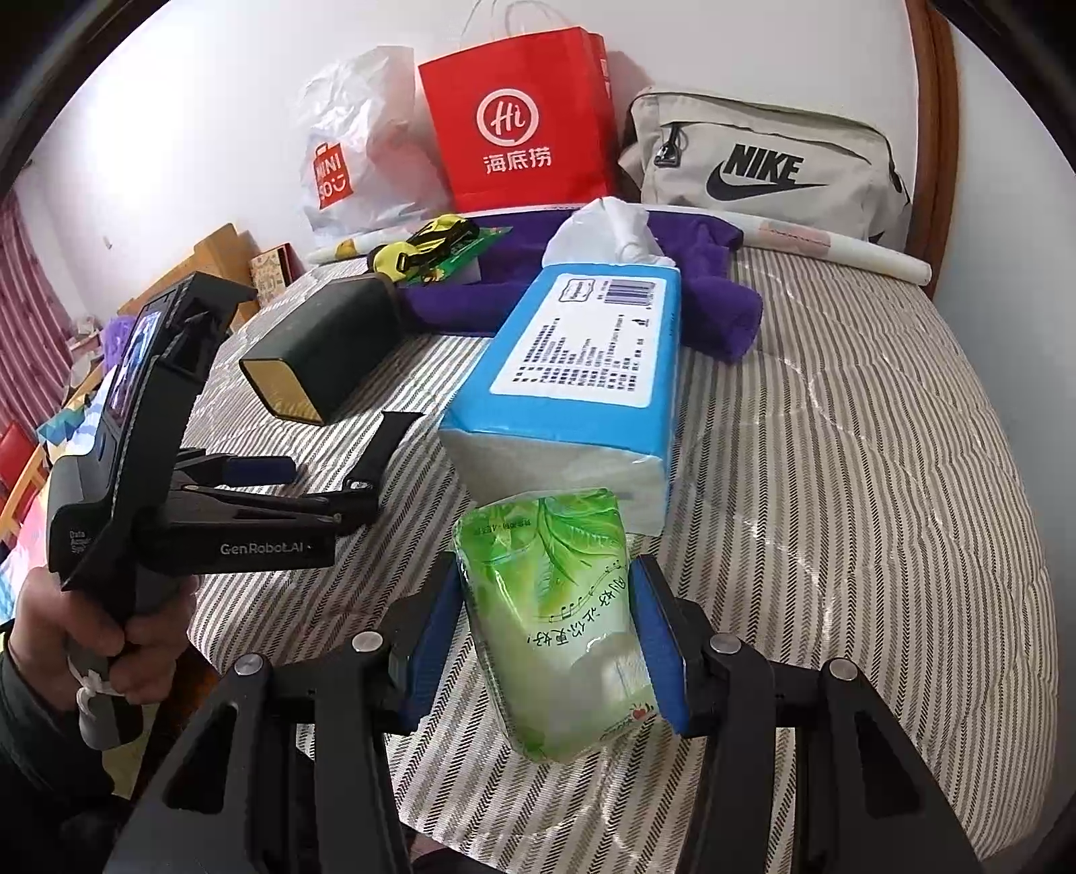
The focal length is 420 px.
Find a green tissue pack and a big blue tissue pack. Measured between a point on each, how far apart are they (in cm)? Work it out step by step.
Green tissue pack: pixel (543, 563), depth ≈ 11.4 cm
Big blue tissue pack: pixel (569, 399), depth ≈ 15.7 cm
Difference in the image plane ≈ 5.3 cm
Depth difference = 15.7 - 11.4 = 4.3 cm
Distance = √(difference in the image plane² + depth difference²) = √(5.3² + 4.3²) = 6.8 cm
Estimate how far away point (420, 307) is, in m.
0.309
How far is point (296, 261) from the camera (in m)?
0.804
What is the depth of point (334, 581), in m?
0.188
